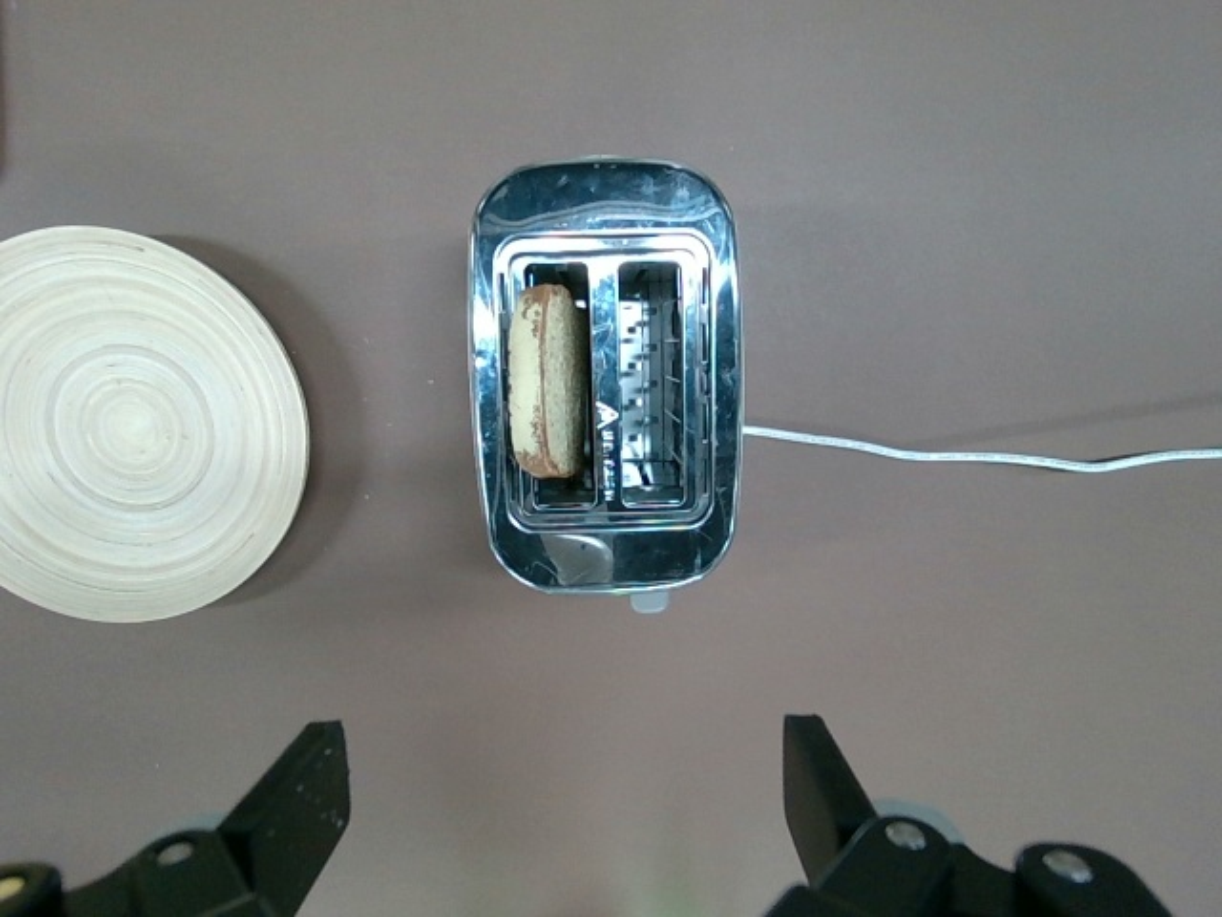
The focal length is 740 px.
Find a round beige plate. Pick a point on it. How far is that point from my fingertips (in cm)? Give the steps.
Where the fingertips would meet: at (566, 730), depth ≈ 16.4 cm
Round beige plate: at (155, 434), depth ≈ 58.3 cm
Ahead = object depth − fingertip depth = 58.3 − 16.4 = 41.9 cm
Right of the fingertips ≈ -35.5 cm
Down from the fingertips ≈ -8.1 cm
Straight-line distance = √(ahead² + right² + down²) = √(41.9² + (-35.5)² + (-8.1)²) = 55.5 cm
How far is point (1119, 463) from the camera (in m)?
0.617
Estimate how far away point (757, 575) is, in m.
0.627
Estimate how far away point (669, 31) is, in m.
0.557
